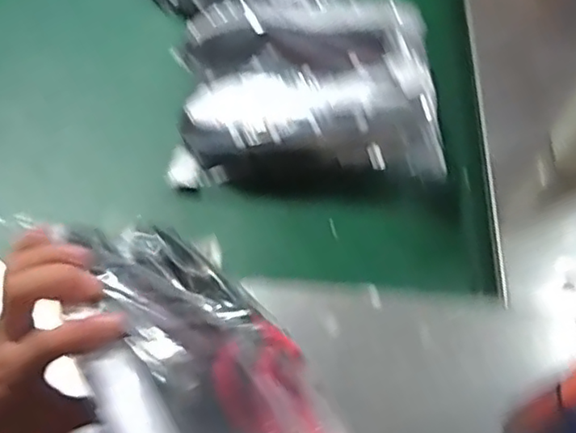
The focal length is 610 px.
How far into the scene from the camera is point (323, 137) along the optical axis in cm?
64.8

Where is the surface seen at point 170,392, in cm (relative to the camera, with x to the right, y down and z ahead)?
(-6.5, 9.7, 32.4)

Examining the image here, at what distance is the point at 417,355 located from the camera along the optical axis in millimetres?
544

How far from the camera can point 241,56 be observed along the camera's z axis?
27.38 inches

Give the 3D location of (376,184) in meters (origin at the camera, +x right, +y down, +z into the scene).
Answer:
(0.092, -0.031, 0.654)

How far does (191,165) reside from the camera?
2.173ft

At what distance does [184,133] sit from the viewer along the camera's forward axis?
2.265 ft

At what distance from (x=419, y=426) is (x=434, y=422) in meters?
0.01

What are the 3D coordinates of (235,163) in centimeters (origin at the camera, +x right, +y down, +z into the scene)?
(-5.7, -5.4, 64.8)

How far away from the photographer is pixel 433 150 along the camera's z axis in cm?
64.2

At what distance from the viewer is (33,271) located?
1.179 feet

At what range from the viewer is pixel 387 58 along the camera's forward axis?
66.5 centimetres

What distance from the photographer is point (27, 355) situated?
348mm

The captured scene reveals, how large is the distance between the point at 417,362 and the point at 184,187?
0.984 ft
